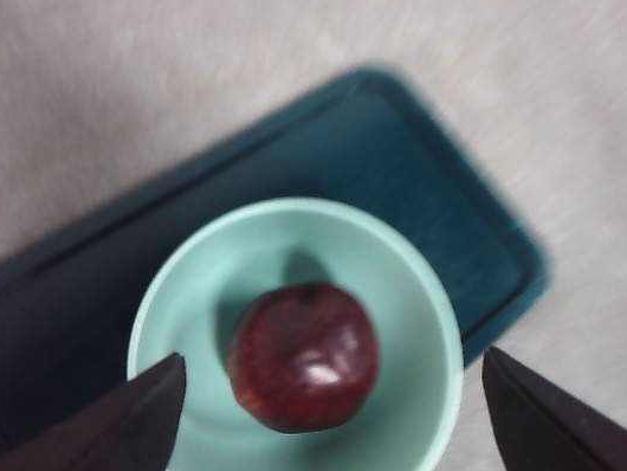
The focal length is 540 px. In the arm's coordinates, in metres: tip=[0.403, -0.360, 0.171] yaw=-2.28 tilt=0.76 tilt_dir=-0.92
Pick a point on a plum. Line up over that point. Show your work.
Plum: at (302, 357)
Spot straight below the gripper: (294, 401)
Gap right in the picture ≈ 0.001 m
Gap up in the picture ≈ 0.016 m
Picture right, in the arm's axes = (cos(yaw), sin(yaw)) = (cos(-2.28), sin(-2.28)) = (-0.651, -0.759)
Picture up, in the arm's axes = (-sin(yaw), cos(yaw)) = (0.759, -0.651)
Move = gap right × picture right + gap up × picture up = 0.001 × (-0.651, -0.759) + 0.016 × (0.759, -0.651) = (0.011, -0.011) m
New position = tip + move = (0.403, -0.360) + (0.011, -0.011) = (0.414, -0.371) m
Length of the move = √(0.011² + (-0.011)²) = 0.016 m
Lined up to begin with (within 0.02 m)? 0.016 < 0.02, so yes
